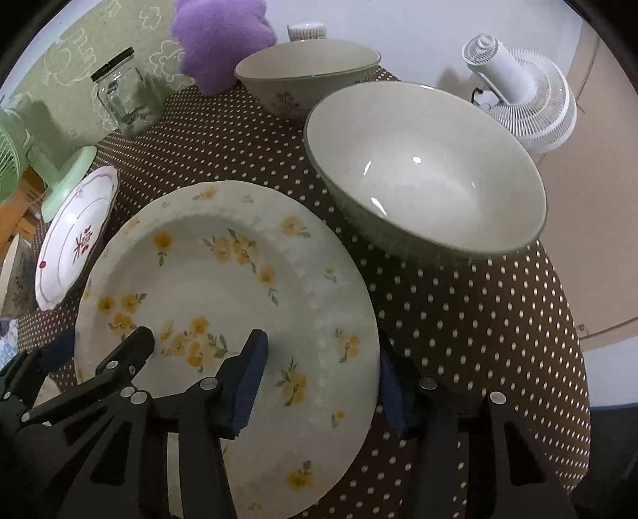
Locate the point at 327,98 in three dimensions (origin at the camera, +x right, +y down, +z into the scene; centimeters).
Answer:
(0.6, -8.9, 10.5)

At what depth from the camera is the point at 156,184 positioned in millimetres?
196

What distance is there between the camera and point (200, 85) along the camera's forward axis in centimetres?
23.8

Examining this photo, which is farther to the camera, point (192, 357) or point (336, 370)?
point (192, 357)

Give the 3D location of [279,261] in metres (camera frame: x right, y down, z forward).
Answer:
(-0.018, -0.005, 0.116)

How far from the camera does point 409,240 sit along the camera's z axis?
7.5 centimetres

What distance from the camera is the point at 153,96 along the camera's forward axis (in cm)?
22.4

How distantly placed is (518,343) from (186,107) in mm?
453

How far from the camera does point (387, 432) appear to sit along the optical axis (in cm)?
11.0

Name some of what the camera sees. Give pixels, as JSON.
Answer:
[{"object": "white fan", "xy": [522, 104]}]

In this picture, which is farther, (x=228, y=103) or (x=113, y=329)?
(x=228, y=103)

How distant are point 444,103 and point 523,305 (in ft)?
0.48

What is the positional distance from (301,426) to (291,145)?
0.672 feet

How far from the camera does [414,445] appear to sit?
0.10 meters

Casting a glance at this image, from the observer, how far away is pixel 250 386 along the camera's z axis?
0.09 m

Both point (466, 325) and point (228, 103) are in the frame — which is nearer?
point (466, 325)

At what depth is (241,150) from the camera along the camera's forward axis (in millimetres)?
199

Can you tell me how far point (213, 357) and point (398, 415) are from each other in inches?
3.99
